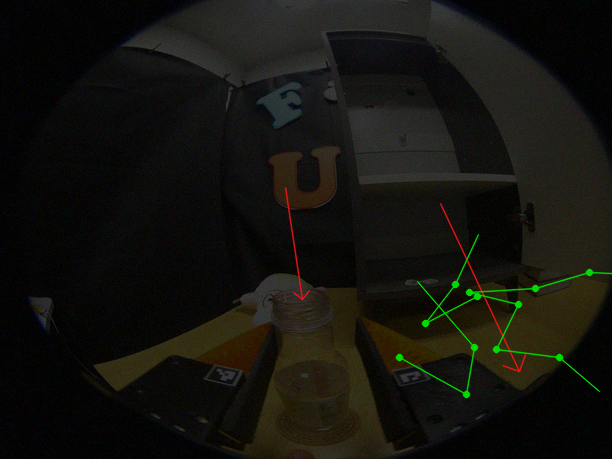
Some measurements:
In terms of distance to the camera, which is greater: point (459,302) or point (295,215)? point (295,215)
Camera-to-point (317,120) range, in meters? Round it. approximately 0.78 meters
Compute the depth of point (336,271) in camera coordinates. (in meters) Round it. approximately 0.73 meters
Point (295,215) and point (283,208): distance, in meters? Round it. approximately 0.06 meters
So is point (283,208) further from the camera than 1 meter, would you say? no
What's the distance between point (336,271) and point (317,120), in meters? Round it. approximately 0.72 meters
